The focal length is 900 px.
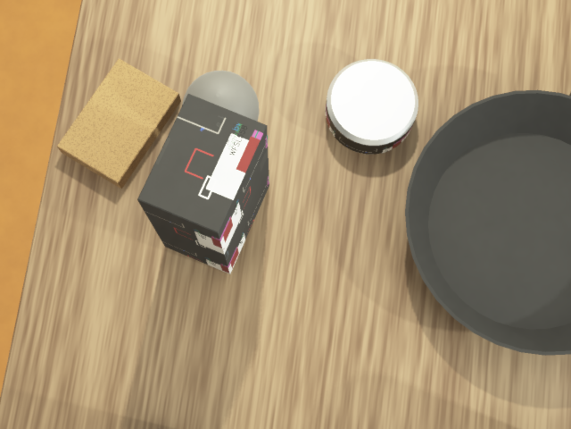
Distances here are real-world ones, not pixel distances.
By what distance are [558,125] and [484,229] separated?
0.120m

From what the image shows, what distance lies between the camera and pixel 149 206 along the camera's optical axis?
67.0cm

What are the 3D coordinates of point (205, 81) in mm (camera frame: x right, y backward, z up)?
(-71, -796, 118)

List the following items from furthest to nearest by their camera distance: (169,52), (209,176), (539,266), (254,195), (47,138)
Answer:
1. (47,138)
2. (169,52)
3. (539,266)
4. (254,195)
5. (209,176)

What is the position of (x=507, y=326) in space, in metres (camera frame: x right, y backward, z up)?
(0.199, -0.803, -0.100)

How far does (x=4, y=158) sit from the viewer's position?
1.792 m

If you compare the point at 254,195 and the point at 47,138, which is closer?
the point at 254,195

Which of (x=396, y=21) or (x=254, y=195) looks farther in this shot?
(x=396, y=21)

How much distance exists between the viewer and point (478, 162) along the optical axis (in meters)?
0.843

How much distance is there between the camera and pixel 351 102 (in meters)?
0.824

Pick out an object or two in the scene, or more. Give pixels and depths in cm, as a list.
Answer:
- box (208, 182): 66.5 cm

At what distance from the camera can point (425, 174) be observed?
32.04 inches

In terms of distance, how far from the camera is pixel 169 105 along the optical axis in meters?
0.837

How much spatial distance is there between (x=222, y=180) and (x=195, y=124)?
4.9 cm

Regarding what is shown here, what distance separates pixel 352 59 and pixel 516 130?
0.170 metres

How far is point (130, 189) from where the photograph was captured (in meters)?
0.839

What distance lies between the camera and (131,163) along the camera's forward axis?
0.824 m

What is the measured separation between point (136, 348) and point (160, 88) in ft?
0.789
